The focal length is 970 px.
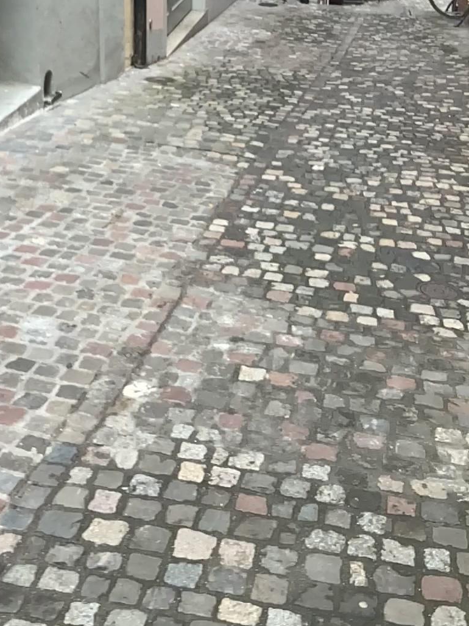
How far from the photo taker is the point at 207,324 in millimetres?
3590

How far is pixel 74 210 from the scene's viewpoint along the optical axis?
444 centimetres

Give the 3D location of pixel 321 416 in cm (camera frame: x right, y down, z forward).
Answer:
(27, 32, 309)

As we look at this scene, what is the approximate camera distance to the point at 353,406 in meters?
3.15

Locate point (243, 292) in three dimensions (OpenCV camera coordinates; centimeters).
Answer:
(4, -8, 386)

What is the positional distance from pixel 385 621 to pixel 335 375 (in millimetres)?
1162

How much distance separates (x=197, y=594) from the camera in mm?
2321

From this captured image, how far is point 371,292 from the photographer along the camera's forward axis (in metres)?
3.96

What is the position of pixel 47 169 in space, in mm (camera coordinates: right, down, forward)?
(-944, -723, 4843)

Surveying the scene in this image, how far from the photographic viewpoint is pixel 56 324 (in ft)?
11.4

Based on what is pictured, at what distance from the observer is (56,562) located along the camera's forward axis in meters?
2.38

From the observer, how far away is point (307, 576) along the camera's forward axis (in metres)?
2.40

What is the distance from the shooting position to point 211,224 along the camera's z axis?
4441 millimetres
